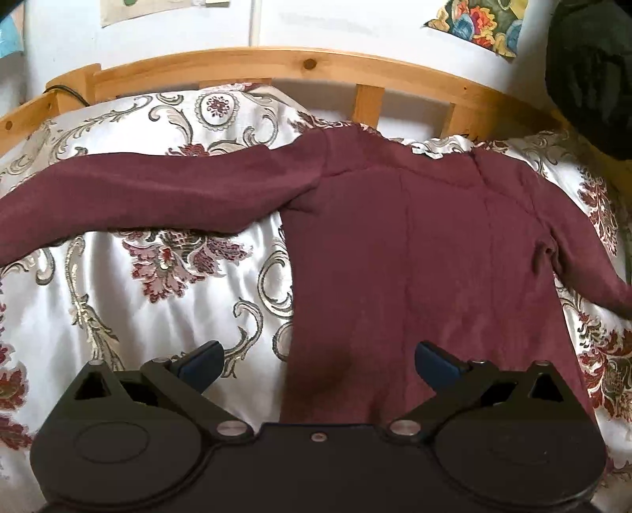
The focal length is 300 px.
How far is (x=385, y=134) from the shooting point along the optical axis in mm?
497

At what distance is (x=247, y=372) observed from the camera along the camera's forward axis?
231 millimetres

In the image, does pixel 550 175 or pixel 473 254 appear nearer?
pixel 473 254

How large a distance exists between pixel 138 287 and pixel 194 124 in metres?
0.23

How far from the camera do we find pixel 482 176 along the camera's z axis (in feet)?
1.35

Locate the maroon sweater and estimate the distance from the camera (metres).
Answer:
[415,257], 0.311 metres

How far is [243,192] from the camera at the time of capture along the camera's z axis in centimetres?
30.1

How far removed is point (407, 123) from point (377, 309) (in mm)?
397

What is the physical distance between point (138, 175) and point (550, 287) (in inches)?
19.68

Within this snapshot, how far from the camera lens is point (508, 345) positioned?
25.4 centimetres

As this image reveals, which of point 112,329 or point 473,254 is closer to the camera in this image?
point 112,329

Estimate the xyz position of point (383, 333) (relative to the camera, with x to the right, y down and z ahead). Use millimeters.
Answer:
(56, 53, 254)

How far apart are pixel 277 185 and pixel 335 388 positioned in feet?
0.74

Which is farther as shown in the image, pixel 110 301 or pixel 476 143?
pixel 476 143

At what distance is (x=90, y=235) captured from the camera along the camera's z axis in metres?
0.20

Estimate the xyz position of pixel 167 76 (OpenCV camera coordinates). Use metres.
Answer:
(-0.244, -0.316, 0.352)

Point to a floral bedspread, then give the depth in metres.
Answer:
[138, 276], 0.228 metres

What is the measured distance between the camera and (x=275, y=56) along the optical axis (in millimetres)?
367

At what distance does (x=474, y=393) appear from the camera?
0.07 metres
